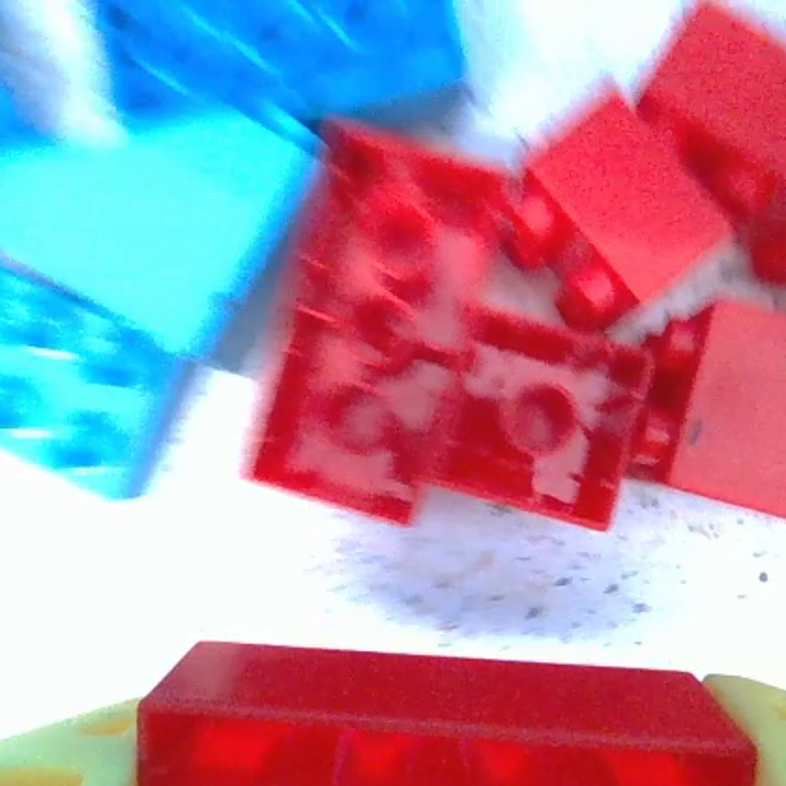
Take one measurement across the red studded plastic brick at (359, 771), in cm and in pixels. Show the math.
Physical size ≈ 5.9 cm
Edges: (139, 771), (753, 771)
Size in the image = 753 − 139 = 614 px
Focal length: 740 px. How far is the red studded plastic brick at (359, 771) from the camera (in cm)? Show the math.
Depth = focal length × physical size / size in the image = 740 × 5.9 / 614 = 7.1 cm
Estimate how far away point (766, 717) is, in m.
0.08
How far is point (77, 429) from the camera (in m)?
0.13
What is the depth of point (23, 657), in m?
0.15
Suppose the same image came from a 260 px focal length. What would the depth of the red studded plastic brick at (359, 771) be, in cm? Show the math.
Depth = focal length × physical size / size in the image = 260 × 5.9 / 614 = 2.5 cm
